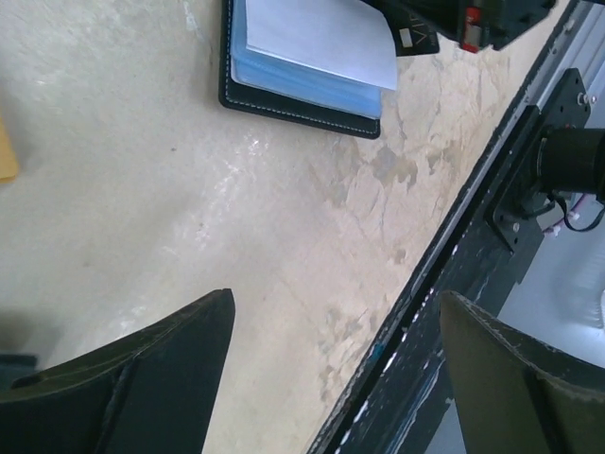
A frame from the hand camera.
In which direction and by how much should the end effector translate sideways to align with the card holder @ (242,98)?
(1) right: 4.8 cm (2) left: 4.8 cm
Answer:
2
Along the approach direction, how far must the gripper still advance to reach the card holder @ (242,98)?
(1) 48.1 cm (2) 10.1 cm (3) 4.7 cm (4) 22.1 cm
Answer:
2
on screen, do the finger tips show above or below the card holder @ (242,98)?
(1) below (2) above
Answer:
1
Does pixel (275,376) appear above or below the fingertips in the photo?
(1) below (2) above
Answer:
1
